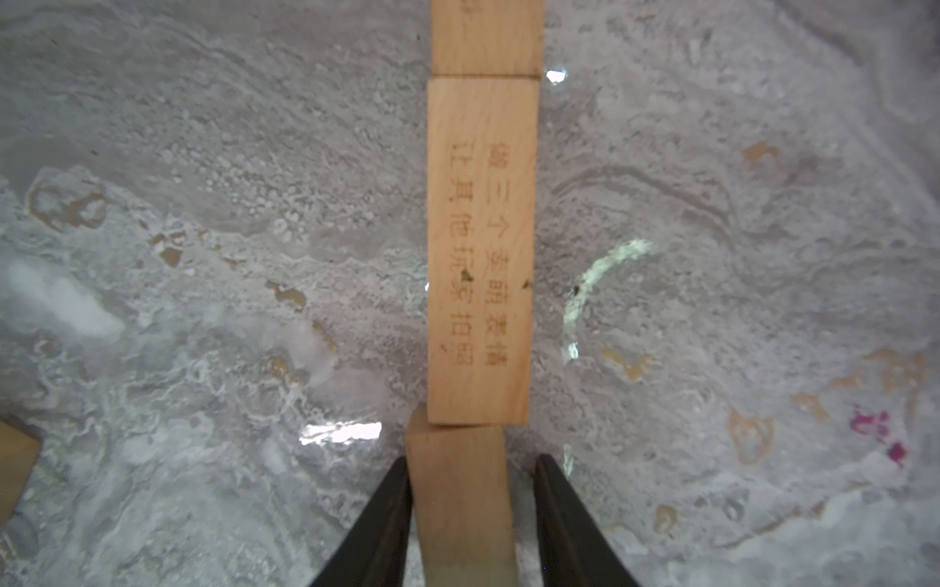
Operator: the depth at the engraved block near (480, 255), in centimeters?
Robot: 8
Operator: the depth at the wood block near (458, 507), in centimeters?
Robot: 8
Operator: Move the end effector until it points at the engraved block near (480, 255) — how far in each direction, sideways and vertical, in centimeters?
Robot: 0 to the right / 6 up
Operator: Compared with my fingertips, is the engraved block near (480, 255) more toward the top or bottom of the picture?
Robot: top
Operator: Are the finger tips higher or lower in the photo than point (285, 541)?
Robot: higher
